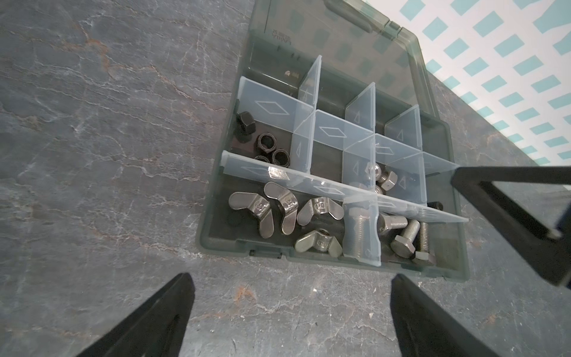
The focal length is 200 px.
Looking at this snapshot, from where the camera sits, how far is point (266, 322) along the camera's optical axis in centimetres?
18.5

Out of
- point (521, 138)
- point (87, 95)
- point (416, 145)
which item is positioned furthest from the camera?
point (521, 138)

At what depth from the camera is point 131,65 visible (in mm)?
195

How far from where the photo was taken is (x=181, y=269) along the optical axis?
0.17 metres

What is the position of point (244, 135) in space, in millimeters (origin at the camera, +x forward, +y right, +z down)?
(214, -49, -37)

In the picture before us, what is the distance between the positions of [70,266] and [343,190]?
0.731 feet

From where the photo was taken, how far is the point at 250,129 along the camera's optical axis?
20.5 cm

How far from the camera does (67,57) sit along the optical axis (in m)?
0.18

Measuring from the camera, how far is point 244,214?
19.7cm

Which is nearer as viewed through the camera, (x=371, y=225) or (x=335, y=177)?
(x=371, y=225)

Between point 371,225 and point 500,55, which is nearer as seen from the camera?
point 371,225

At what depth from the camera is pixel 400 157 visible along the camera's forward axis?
0.26m

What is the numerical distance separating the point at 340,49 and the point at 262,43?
16.1 cm

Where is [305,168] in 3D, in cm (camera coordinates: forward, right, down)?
(17.9, 1.4, -0.3)

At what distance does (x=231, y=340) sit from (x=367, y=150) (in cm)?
21.2

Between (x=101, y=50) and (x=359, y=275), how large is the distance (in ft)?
1.13

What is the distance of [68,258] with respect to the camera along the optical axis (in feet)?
0.48

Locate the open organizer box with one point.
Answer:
(208,228)
